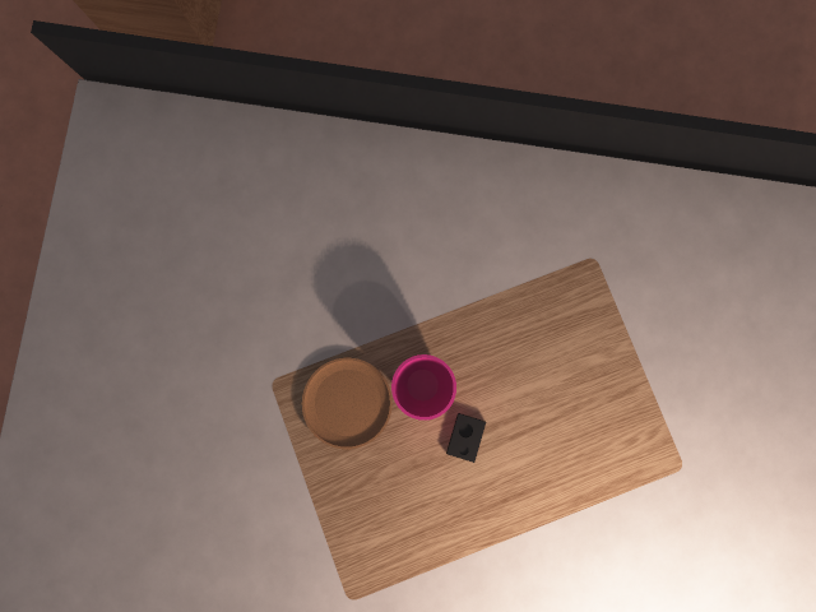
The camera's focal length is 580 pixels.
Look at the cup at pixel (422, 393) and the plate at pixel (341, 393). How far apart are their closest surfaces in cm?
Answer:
1.7
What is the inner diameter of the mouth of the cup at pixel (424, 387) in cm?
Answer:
8.6
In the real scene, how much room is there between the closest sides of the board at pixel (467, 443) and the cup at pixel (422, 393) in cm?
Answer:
3.5
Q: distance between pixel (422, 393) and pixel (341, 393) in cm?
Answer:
13.2
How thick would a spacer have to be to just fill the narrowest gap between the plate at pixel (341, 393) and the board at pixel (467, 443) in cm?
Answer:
10.2
